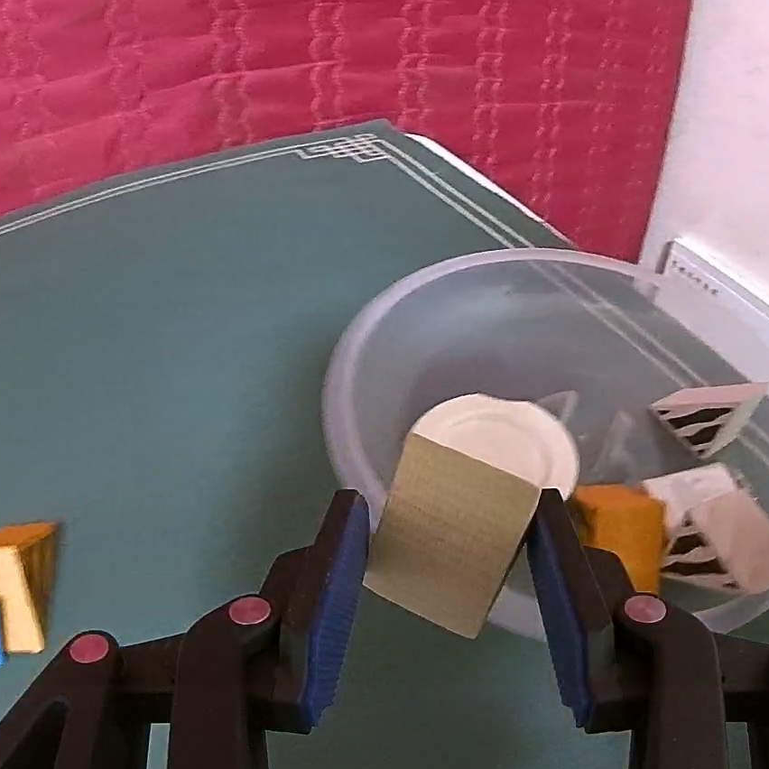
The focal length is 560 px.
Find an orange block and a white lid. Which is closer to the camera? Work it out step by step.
Orange block: pixel (619, 527), depth: about 18.6 cm
White lid: pixel (511, 437), depth: about 22.0 cm
Compare the depths: 18.6 < 22.0
Closer to the camera: orange block
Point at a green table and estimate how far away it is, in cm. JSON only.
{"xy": [88, 356], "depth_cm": 26.1}
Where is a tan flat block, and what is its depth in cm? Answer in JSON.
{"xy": [449, 527], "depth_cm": 11.0}
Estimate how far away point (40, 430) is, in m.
0.220
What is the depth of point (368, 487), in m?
0.181
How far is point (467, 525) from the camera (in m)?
0.109
